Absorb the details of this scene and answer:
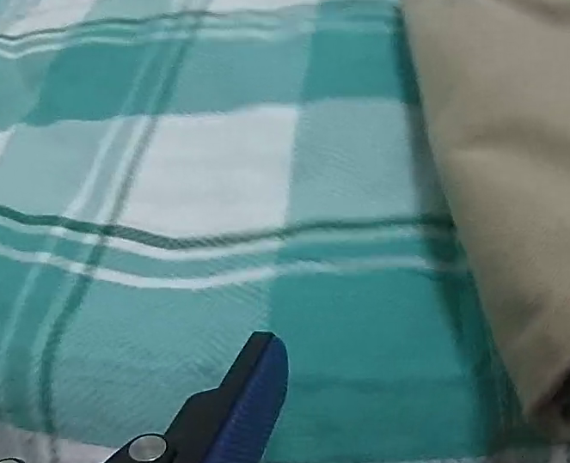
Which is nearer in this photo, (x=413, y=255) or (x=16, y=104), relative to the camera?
(x=413, y=255)

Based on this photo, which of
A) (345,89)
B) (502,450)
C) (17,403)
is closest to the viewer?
(502,450)

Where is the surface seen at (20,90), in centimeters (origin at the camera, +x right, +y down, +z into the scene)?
(-17.7, -8.4, 30.5)

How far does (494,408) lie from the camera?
5.69 inches

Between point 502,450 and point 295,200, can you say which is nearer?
point 502,450

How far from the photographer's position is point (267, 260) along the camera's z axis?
198 millimetres

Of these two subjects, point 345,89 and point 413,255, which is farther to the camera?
point 345,89

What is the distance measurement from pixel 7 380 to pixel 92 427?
3.9 centimetres

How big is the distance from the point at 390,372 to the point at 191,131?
0.511 ft

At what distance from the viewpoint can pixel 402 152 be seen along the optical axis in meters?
0.223

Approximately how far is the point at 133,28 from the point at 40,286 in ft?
0.650

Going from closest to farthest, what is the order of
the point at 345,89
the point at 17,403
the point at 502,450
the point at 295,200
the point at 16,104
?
1. the point at 502,450
2. the point at 17,403
3. the point at 295,200
4. the point at 345,89
5. the point at 16,104

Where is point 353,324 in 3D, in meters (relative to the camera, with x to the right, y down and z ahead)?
(0.022, 0.031, 0.172)

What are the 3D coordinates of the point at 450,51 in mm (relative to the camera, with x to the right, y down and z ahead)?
(70, -79, 213)

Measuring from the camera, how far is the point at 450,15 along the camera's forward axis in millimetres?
228

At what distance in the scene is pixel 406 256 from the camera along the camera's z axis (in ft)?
0.612

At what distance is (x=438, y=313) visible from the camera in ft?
0.548

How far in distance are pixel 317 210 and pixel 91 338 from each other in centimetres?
10.1

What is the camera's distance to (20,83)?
0.309 meters

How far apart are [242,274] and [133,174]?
0.084 meters

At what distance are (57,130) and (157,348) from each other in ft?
0.515

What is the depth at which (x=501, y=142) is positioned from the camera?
0.173 m

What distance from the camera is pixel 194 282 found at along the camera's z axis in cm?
19.8
